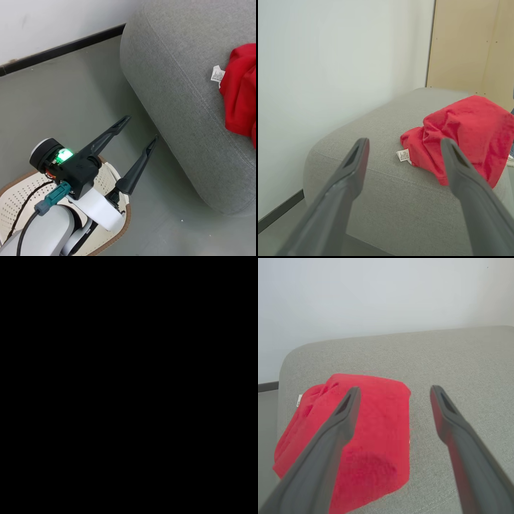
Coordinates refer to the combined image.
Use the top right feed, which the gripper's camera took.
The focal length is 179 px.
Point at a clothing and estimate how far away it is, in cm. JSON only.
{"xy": [475, 129], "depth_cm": 38.1}
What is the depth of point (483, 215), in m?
0.063
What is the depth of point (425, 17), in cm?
163.9
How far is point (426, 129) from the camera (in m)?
0.446
